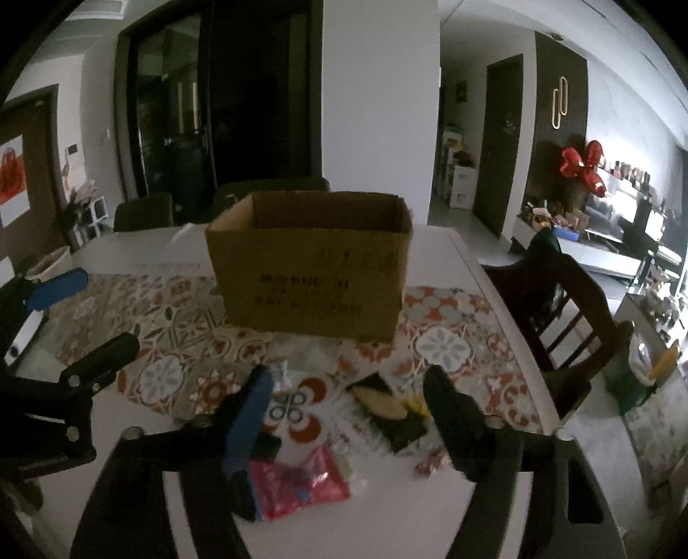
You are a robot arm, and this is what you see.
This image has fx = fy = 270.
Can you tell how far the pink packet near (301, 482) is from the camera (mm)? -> That's 175mm.
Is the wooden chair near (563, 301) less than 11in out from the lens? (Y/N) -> N
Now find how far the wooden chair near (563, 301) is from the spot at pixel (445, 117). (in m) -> Approximately 4.195m.
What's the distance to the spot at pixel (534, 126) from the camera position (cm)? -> 150.0cm or so.
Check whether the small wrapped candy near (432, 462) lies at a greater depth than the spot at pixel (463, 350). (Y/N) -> N
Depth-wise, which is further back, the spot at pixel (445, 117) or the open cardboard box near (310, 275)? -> The spot at pixel (445, 117) sits farther back.
